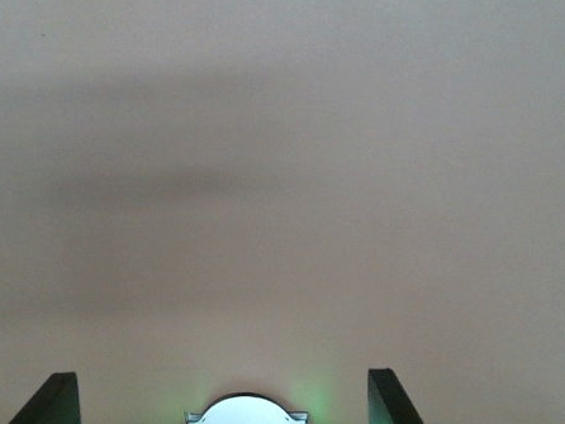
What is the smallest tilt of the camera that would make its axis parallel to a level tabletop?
67°
